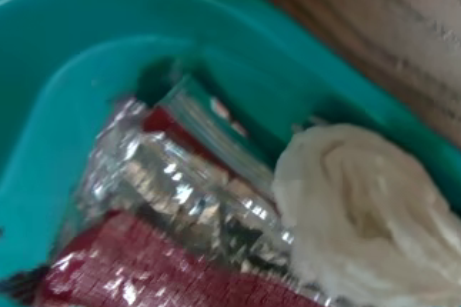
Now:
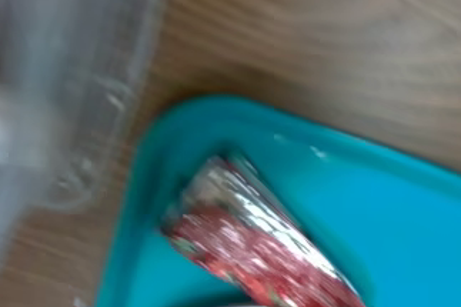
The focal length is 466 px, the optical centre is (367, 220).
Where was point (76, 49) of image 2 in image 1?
out of view
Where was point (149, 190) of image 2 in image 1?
out of view
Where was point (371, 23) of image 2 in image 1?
out of view
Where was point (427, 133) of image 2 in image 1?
out of view
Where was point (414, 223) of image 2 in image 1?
out of view
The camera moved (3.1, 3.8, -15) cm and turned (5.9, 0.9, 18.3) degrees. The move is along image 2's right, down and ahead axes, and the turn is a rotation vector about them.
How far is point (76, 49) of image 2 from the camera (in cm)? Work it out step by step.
Same point in image 1: out of view, so can't triangulate
Depth by eye ≈ 22.4 cm
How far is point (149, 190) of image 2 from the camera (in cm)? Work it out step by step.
Same point in image 1: out of view, so can't triangulate
Depth by eye ≈ 24.6 cm
